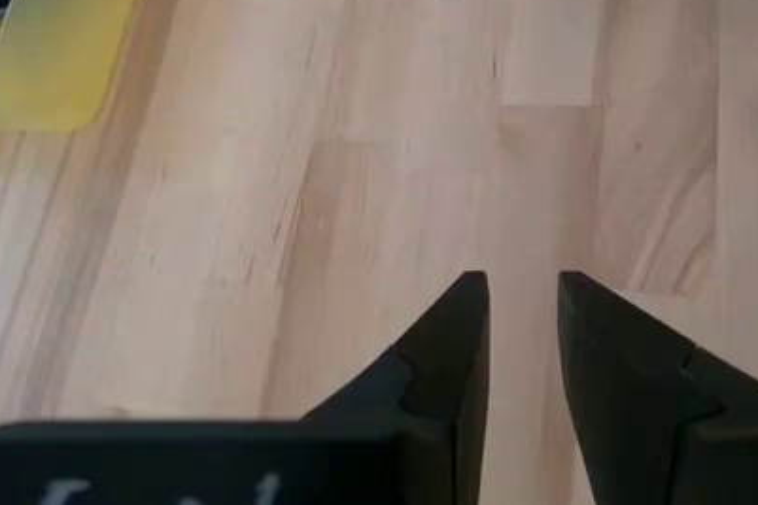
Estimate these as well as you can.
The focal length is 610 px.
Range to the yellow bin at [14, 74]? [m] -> 0.297 m
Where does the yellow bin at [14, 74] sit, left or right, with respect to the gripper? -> Left
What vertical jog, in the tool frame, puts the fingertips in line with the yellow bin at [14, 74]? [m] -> Up 0.010 m
